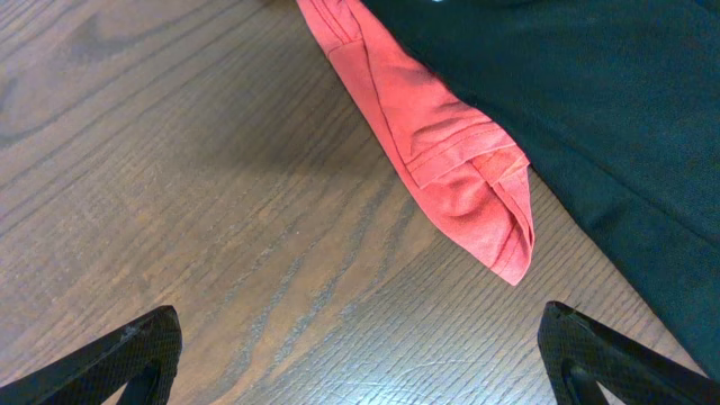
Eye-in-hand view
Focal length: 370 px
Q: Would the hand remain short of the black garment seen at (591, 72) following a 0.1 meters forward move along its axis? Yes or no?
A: Yes
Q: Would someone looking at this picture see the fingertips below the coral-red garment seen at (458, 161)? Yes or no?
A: Yes.
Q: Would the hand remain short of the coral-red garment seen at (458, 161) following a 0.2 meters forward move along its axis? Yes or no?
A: No
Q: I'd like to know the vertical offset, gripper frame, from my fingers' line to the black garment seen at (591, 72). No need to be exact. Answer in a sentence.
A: From the hand camera's perspective, the black garment seen at (591, 72) is offset from the gripper centerline by 0.05 meters up.
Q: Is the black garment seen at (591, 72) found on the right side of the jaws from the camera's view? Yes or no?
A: Yes
